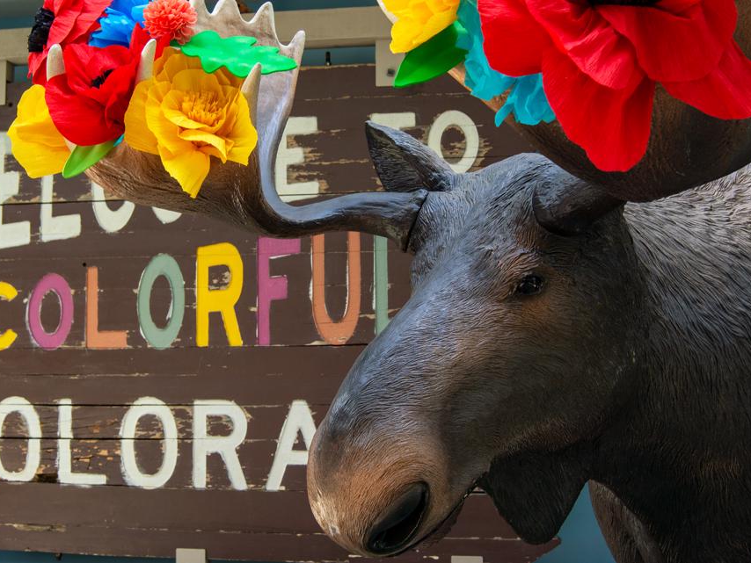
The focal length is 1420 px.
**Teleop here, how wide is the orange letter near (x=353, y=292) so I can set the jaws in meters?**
0.11

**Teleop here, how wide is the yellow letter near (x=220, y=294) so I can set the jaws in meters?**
0.11

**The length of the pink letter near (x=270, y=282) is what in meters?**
0.26

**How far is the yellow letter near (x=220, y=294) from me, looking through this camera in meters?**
3.40

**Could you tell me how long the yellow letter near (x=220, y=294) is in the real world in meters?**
0.25

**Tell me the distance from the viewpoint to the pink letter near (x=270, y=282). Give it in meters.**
3.38

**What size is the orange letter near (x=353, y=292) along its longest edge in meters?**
0.27

